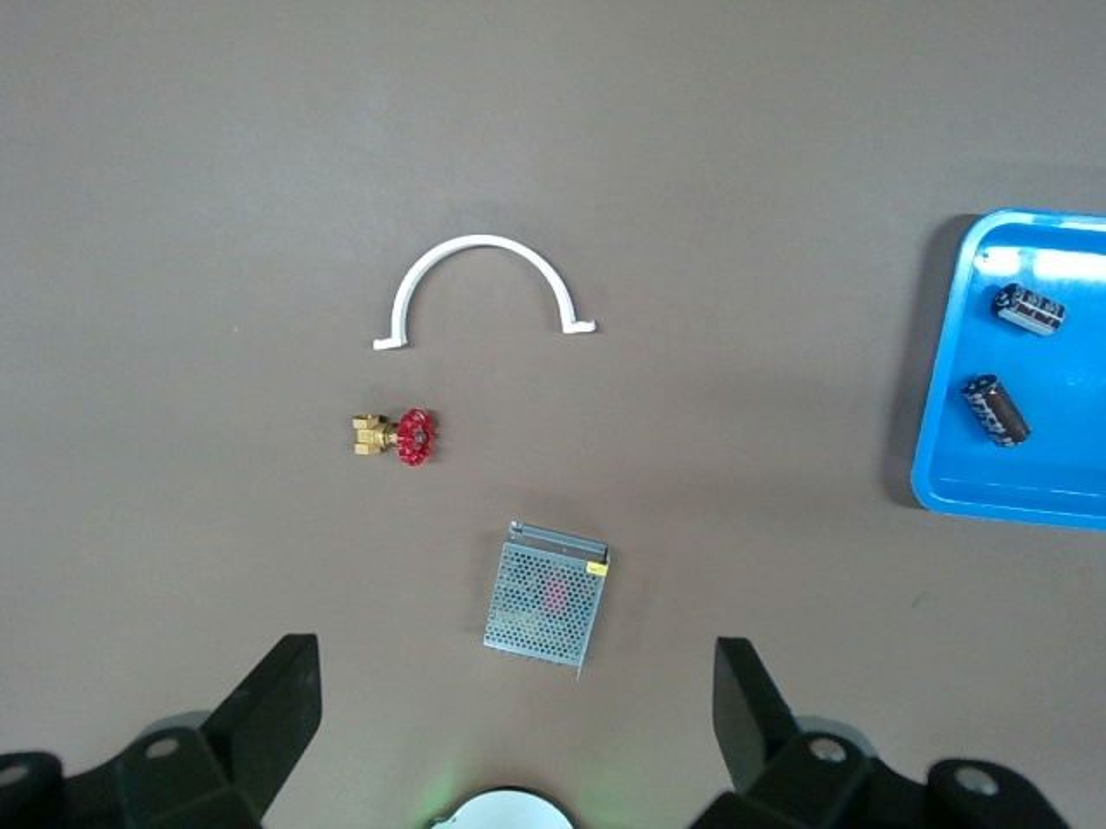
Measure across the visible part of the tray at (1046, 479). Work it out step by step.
Real size ≈ 26.4 cm
Opposite edges: (1007, 519), (1036, 211)
Size in pixels = √((1036 − 1007)² + (519 − 211)²) = 309 px
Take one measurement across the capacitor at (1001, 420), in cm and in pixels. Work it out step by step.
Real size ≈ 6.6 cm
Opposite edges: (975, 379), (1016, 443)
Size in pixels = √((1016 − 975)² + (443 − 379)²) = 76 px
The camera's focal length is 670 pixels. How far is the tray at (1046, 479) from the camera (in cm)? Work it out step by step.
Depth = focal length × real size / size in pixels = 670 × 26.4 / 309 = 57.2 cm
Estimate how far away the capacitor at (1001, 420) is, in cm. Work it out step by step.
Depth = focal length × real size / size in pixels = 670 × 6.6 / 76 = 58.2 cm
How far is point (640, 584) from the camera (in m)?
0.66
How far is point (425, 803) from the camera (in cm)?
72.9
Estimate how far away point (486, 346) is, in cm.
62.2
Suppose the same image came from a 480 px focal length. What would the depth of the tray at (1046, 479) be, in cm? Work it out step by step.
Depth = focal length × real size / size in pixels = 480 × 26.4 / 309 = 41.0 cm
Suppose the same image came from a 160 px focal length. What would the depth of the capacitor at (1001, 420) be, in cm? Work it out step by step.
Depth = focal length × real size / size in pixels = 160 × 6.6 / 76 = 13.9 cm
